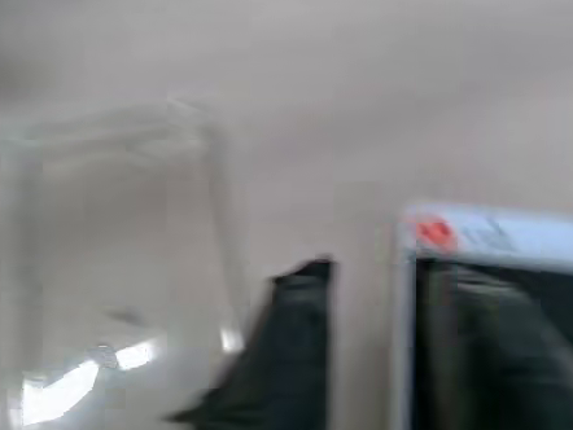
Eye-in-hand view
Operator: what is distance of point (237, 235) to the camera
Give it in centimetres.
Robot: Around 14.9 cm.
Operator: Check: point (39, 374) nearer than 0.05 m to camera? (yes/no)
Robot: no
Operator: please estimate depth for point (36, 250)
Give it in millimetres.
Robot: 149 mm from the camera.
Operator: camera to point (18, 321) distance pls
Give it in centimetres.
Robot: That's 14.0 cm.
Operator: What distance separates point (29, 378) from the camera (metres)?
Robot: Depth: 0.133 m.
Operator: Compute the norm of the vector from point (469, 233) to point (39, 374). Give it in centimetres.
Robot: I get 11.5 cm.
